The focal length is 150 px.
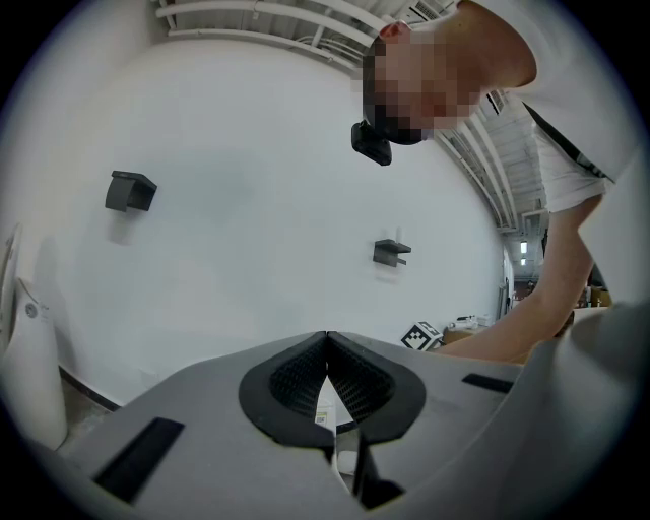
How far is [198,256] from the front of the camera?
481 millimetres

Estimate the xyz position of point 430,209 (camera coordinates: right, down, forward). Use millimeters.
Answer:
(865, -407, 1082)

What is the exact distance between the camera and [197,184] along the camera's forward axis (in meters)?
0.481

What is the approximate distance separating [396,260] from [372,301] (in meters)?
0.291

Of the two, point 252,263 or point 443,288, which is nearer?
point 252,263

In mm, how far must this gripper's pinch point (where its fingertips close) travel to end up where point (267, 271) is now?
529

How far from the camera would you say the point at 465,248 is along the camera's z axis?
1403mm

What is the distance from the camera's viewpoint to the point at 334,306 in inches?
27.14

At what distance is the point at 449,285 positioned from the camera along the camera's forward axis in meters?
1.167

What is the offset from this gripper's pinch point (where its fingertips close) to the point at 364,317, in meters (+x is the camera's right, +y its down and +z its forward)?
(0.195, 0.252, 0.644)

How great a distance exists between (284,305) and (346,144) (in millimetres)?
940

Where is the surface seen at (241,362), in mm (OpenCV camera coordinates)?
(-43, 53, 64)

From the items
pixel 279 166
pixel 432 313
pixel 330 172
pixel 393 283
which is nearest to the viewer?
pixel 279 166

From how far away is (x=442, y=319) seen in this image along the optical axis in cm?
109.6

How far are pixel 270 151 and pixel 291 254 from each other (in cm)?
49.7

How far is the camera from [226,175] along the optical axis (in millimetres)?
530

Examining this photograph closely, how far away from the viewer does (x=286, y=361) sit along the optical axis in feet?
0.227

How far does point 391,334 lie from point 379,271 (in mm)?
407

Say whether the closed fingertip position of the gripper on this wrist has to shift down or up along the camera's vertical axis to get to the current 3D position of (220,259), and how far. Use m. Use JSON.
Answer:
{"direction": "up", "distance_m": 0.051}

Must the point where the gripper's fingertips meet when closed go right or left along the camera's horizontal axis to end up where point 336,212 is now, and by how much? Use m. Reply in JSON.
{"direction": "right", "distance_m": 0.048}

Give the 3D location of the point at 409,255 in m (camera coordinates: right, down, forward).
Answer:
(0.555, -0.023, 0.925)

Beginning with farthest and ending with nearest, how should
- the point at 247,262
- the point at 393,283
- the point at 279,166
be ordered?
the point at 393,283 > the point at 279,166 > the point at 247,262

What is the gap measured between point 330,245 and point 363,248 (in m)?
0.186

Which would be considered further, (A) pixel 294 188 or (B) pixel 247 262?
(A) pixel 294 188

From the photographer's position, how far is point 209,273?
1.625 feet

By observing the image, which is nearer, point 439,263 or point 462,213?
point 439,263

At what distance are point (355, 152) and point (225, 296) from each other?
1008 mm
